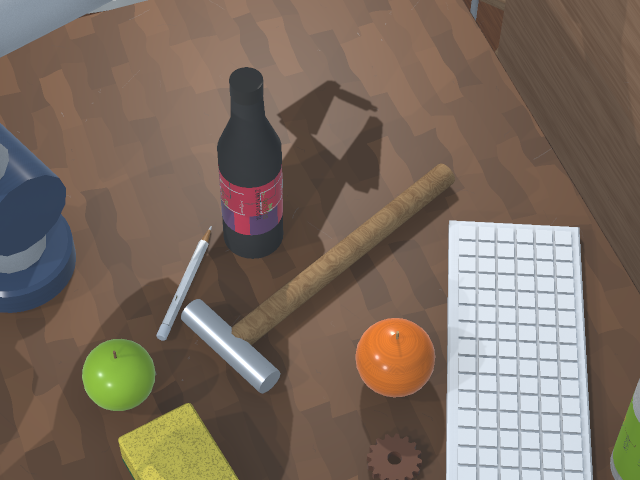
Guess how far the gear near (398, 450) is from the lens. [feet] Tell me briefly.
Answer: About 4.3 ft.
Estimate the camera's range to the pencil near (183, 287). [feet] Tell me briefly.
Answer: About 4.7 ft from the camera.
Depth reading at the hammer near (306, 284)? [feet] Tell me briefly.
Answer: 4.6 ft from the camera.
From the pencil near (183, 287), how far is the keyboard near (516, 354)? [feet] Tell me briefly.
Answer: 1.1 ft or so.
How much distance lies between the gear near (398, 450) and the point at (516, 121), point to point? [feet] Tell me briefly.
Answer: Just about 1.4 ft.
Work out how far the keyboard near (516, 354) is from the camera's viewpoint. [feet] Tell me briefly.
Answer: 4.5 ft from the camera.
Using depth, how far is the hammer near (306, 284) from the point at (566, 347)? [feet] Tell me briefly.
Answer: Around 0.8 ft.
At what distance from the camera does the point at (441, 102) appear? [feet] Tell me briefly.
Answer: Maybe 5.2 ft.
